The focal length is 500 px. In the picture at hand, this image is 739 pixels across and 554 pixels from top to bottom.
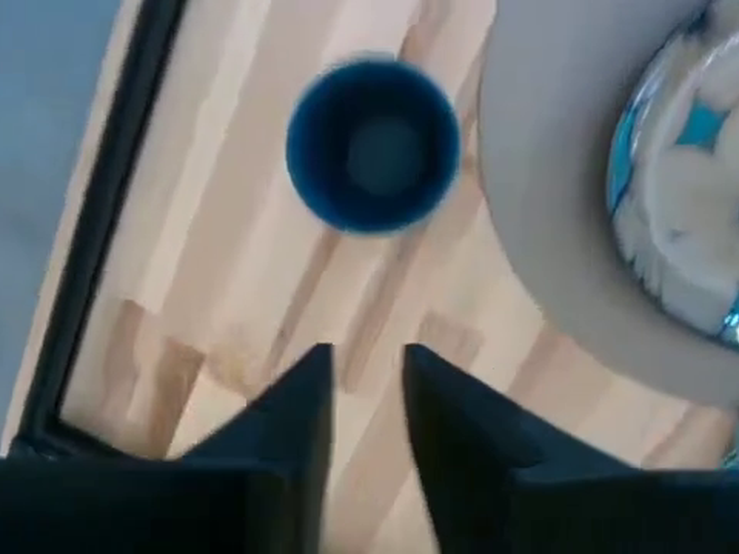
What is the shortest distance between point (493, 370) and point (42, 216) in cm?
119.4

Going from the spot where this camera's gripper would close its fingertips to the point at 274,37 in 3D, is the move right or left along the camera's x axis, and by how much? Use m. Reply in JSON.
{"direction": "left", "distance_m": 0.062}

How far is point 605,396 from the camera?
1.141 feet

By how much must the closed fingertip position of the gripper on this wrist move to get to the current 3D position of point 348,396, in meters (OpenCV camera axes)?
(-0.016, 0.067, 0.256)

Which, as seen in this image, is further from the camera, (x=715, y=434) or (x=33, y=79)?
(x=33, y=79)

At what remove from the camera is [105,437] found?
15.56 inches

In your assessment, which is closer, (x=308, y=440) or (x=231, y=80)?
(x=308, y=440)

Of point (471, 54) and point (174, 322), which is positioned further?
point (174, 322)

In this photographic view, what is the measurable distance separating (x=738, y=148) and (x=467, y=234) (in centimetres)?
15.6

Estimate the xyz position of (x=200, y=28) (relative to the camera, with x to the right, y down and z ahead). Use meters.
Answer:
(-0.111, -0.164, 0.321)

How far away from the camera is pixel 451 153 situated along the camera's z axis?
248mm

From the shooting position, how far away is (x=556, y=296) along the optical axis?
337mm

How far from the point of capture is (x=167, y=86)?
330 mm

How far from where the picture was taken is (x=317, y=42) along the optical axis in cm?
31.7

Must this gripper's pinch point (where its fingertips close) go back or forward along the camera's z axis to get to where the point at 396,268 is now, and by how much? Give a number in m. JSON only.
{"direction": "forward", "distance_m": 0.233}

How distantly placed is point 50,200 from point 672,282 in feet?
4.127

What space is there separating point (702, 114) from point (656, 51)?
4.4cm

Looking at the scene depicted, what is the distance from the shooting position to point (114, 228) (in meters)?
0.355

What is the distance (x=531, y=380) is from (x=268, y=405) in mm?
309

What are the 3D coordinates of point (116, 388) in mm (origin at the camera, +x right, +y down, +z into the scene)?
(-205, 91, 384)

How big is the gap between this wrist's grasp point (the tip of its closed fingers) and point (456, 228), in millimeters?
237

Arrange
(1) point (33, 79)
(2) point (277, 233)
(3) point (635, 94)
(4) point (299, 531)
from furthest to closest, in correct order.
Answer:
(1) point (33, 79)
(2) point (277, 233)
(3) point (635, 94)
(4) point (299, 531)

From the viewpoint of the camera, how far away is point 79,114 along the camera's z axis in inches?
42.19

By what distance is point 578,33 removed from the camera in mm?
303

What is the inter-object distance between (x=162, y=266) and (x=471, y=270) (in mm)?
222

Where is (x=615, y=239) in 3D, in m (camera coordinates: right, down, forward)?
(0.152, -0.023, 0.324)

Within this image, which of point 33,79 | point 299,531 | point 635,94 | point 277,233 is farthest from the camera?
point 33,79
